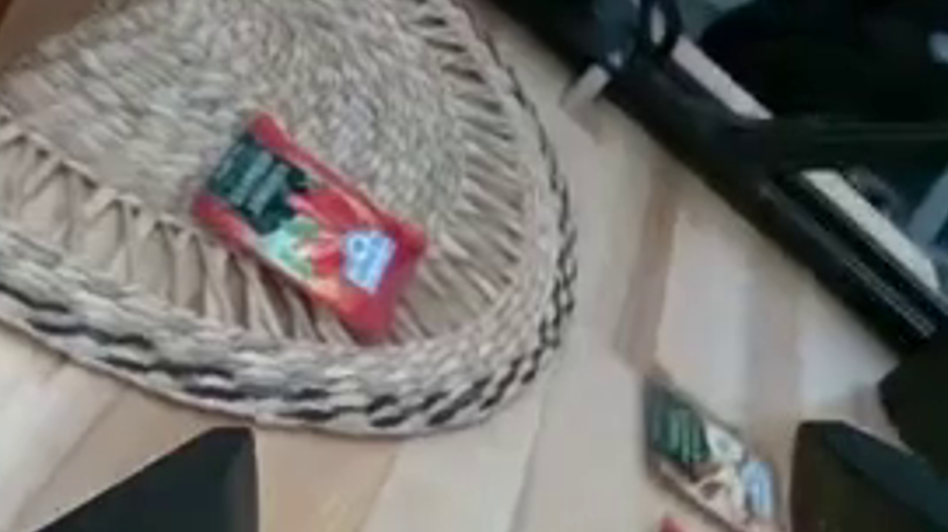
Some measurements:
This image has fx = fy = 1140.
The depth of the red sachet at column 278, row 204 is 0.381 metres.
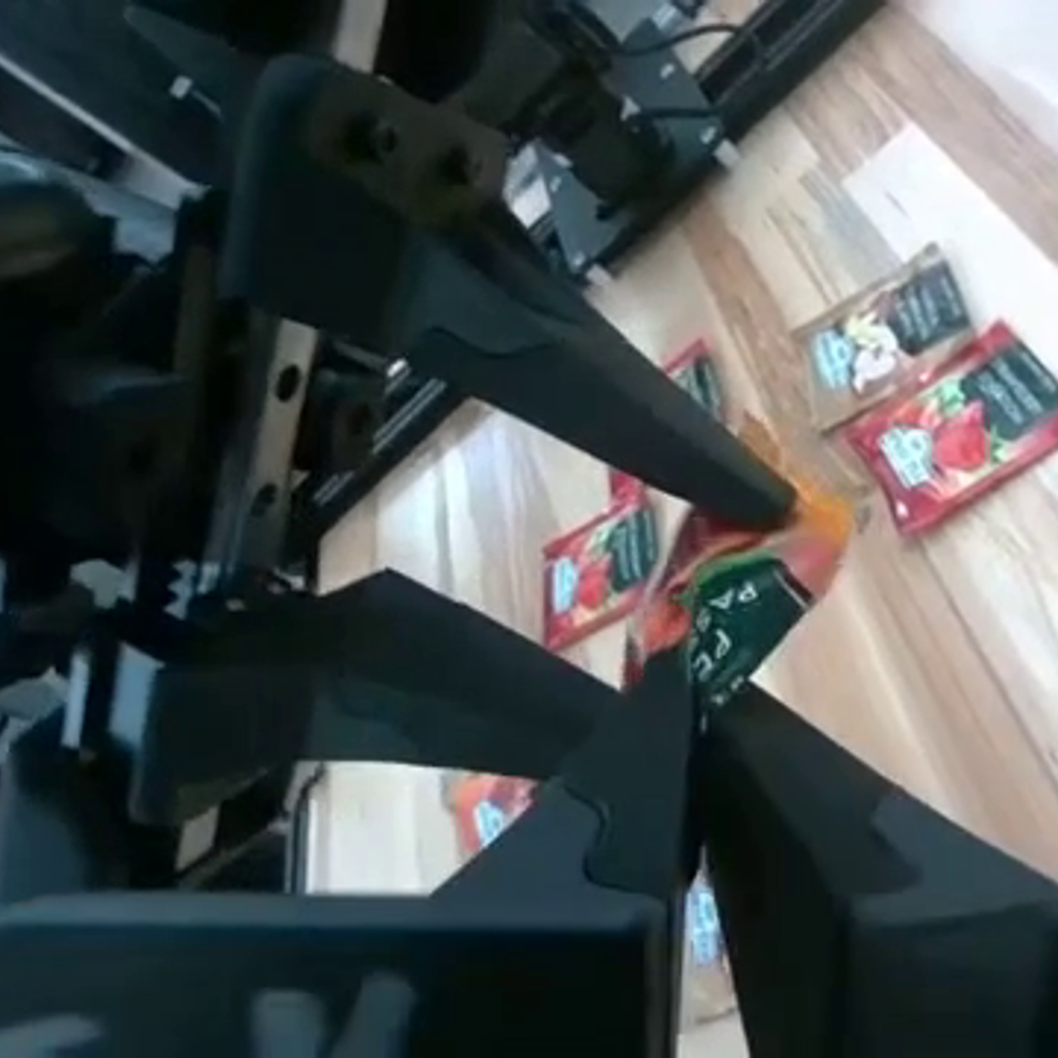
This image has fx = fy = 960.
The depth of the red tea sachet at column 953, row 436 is 0.365 metres.
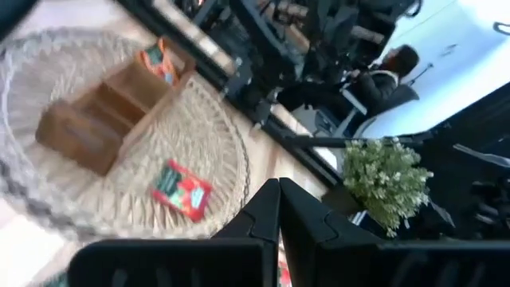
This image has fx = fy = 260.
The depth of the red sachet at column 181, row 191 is 0.348 metres.
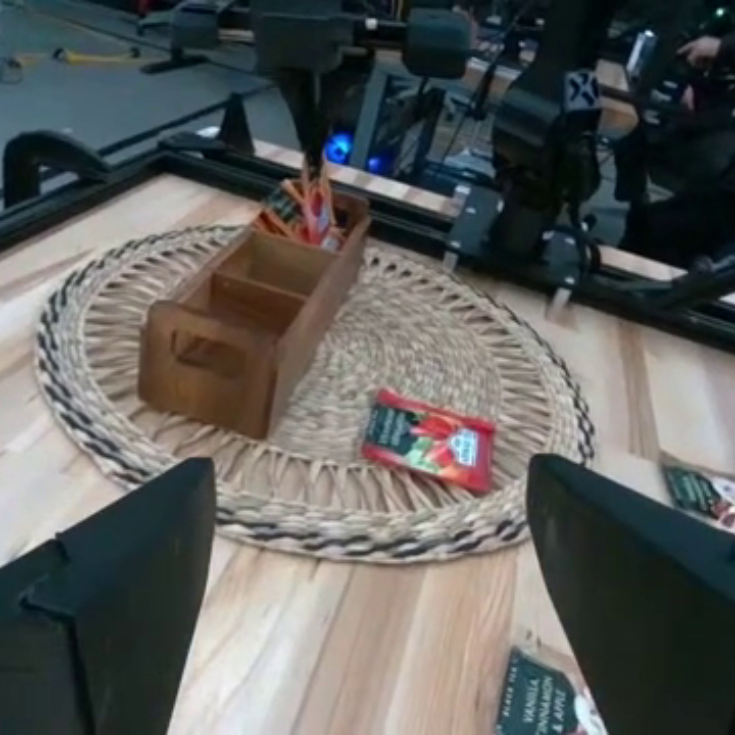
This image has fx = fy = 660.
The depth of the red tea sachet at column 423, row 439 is 0.391 metres.
